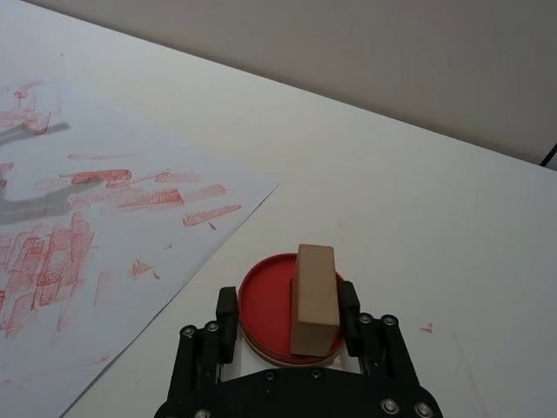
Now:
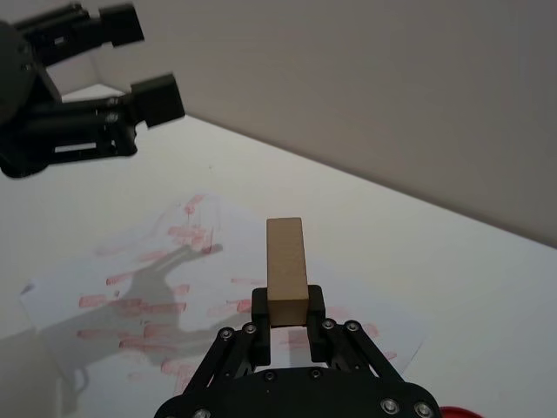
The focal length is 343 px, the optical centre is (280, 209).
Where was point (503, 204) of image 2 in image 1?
[359, 82]
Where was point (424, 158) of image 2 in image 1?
[286, 39]
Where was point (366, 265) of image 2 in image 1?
[222, 137]
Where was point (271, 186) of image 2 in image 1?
[127, 74]
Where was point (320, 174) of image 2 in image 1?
[185, 64]
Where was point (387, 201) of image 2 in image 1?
[252, 86]
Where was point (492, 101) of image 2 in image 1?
out of view
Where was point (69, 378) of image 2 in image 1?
out of view
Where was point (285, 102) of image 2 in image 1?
out of view
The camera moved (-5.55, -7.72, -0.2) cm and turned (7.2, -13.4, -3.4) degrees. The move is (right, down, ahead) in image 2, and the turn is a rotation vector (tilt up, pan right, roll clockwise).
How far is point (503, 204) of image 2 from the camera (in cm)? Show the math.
Same point in image 1: (359, 82)
Lens distortion: small
Corrected for the turn = (359, 82) rotated by (-7.2, 13.4, 3.4) degrees = (452, 128)
Parallax in y = 128 − 204 = -76 px
Pixels from centre = 128 − 209 = -81 px
Depth = (focal length × move down − pixels from centre × move ahead) ÷ parallax = (343 × (-7.72) − (-81) × (-0.2)) ÷ (-76) = (-2647.96 − 16.2) ÷ (-76) = -2664.16 ÷ (-76) = 35.1 cm
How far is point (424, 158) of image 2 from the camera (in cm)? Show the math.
Same point in image 1: (286, 39)
Lens distortion: small
Corrected for the turn = (286, 39) rotated by (-7.2, 13.4, 3.4) degrees = (374, 88)
Parallax in y = 88 − 158 = -70 px
Pixels from centre = 88 − 209 = -121 px
Depth = (focal length × move down − pixels from centre × move ahead) ÷ parallax = (343 × (-7.72) − (-121) × (-0.2)) ÷ (-70) = (-2647.96 − 24.2) ÷ (-70) = -2672.16 ÷ (-70) = 38.2 cm
